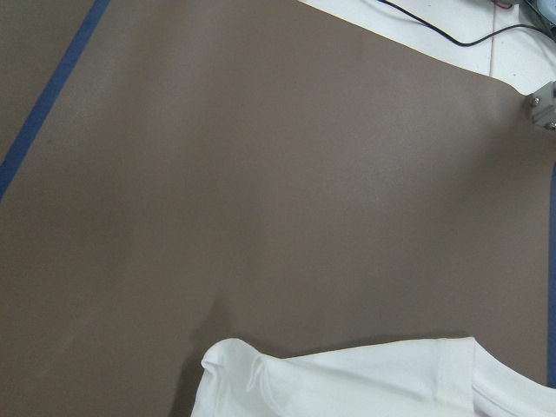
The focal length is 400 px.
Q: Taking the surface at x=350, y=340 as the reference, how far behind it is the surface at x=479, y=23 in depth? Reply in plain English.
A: Around 28.6 cm deeper.
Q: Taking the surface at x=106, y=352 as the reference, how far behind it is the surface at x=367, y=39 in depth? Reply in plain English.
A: Around 12.1 cm deeper.
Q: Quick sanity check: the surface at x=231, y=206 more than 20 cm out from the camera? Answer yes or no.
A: Yes.
